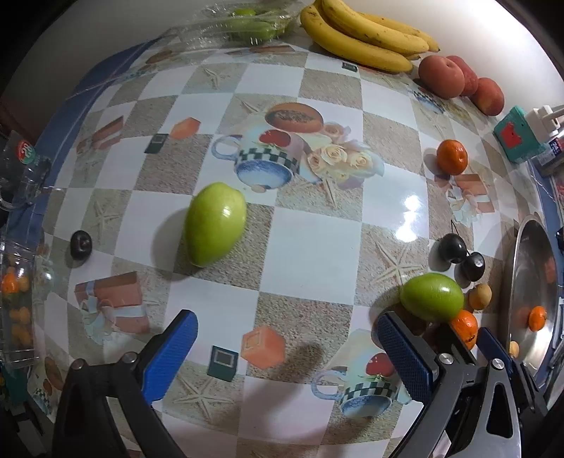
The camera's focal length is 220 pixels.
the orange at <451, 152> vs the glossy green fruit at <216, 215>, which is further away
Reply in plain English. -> For the orange at <451, 152> versus the glossy green fruit at <216, 215>, the deeper object is the orange.
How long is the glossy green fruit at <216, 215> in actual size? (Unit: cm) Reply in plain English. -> In real life, the glossy green fruit at <216, 215> is about 5.3 centimeters long.
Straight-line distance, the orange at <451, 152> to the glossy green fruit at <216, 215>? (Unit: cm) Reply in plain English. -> As the crow flies, the orange at <451, 152> to the glossy green fruit at <216, 215> is 21.3 centimeters.
